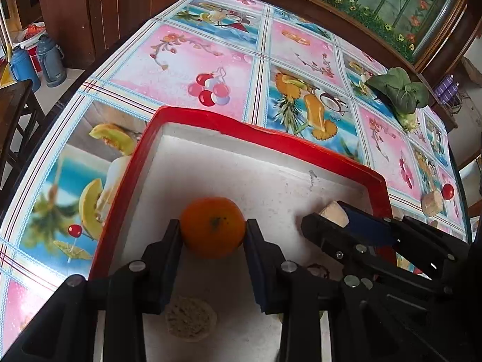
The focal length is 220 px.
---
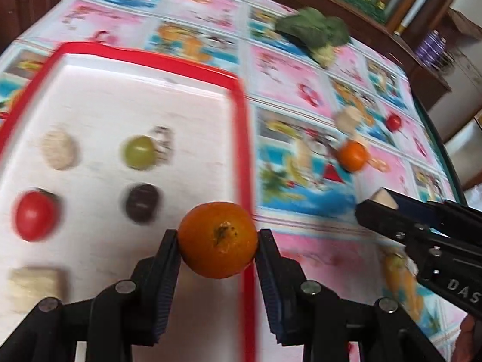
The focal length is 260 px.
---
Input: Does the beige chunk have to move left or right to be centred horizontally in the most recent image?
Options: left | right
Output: right
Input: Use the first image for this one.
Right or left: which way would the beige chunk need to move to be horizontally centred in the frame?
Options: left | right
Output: left
